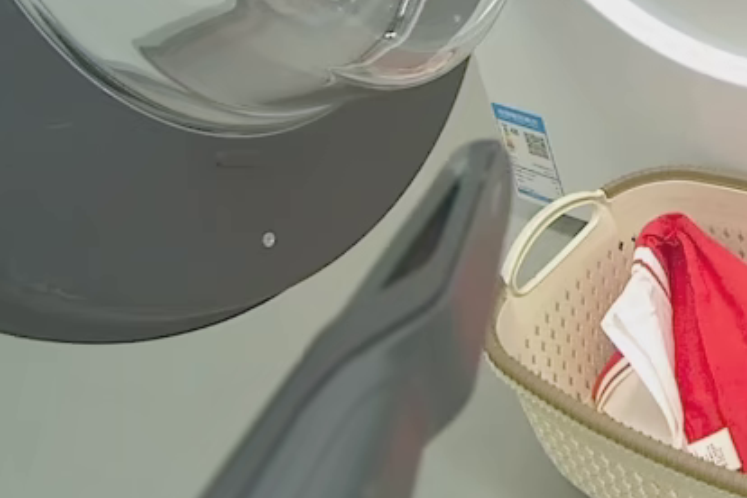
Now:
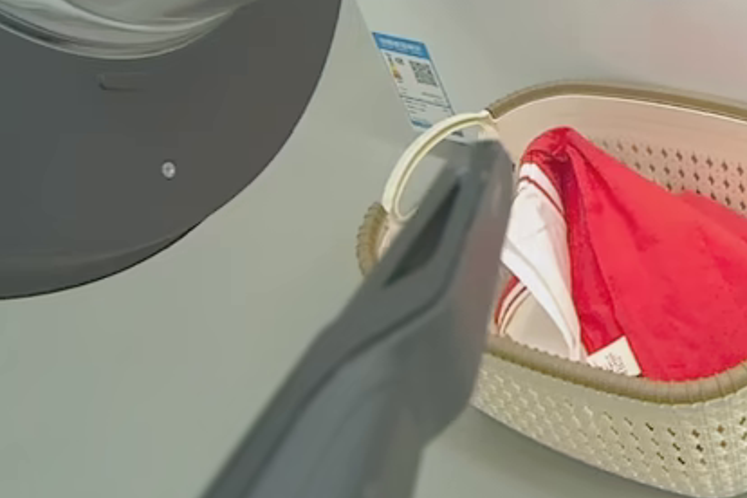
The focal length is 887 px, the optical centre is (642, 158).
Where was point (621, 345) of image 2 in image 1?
[723, 437]
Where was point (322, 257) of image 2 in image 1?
hidden
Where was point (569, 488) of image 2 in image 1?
out of view
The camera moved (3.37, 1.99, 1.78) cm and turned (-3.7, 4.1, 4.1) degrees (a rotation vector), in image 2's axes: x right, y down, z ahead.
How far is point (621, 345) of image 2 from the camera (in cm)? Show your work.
In image 1: (723, 437)
Lens distortion: small
With the camera's turn undone = (723, 437) rotated by (3.7, -4.1, -4.1) degrees = (676, 370)
Parallax in x = 676 − 621 = 55 px
Pixels from centre = 676 − 642 = 34 px
Depth = (focal length × move right − pixels from centre × move ahead) / parallax = (887 × 3.37 − 34 × 1.78) / 55 = (2989.19 − 60.52) / 55 = 2928.67 / 55 = 53.2 cm
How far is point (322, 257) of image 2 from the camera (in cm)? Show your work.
In image 1: hidden, so can't triangulate
Depth ≈ 76.7 cm
